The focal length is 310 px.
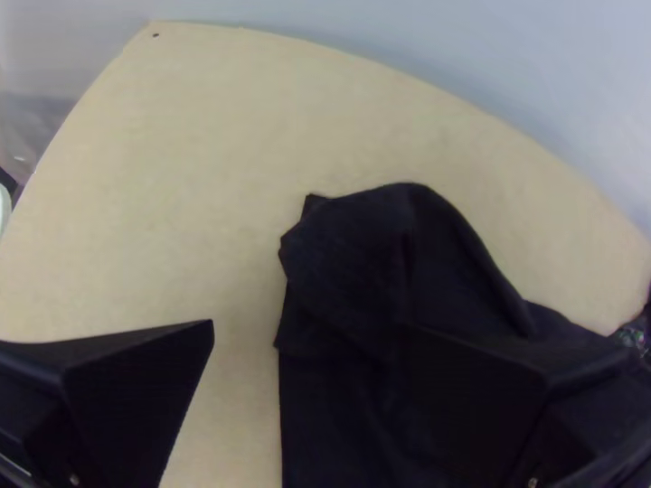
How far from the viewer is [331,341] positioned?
0.155 metres

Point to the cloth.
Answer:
(363,253)

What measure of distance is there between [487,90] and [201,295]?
12.70 inches

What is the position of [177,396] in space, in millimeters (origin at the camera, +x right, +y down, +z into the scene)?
(-41, 44, 74)

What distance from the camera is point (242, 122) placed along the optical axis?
20.2 centimetres

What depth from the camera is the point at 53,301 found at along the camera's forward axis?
5.34 inches

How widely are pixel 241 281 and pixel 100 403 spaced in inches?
4.92

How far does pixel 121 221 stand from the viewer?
0.532 ft

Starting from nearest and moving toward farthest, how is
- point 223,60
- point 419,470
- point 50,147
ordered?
1. point 419,470
2. point 50,147
3. point 223,60

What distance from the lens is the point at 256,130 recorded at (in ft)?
0.663

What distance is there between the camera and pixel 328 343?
0.509 feet

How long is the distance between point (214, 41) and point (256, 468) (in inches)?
12.99

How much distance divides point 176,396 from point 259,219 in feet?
0.402

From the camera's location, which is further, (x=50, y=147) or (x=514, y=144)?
(x=514, y=144)

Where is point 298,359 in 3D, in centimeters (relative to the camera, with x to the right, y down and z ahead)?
(-1.4, 6.1, 15.7)

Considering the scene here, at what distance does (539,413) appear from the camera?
4.1cm

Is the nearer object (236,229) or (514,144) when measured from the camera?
(236,229)

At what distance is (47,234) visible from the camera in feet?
0.482
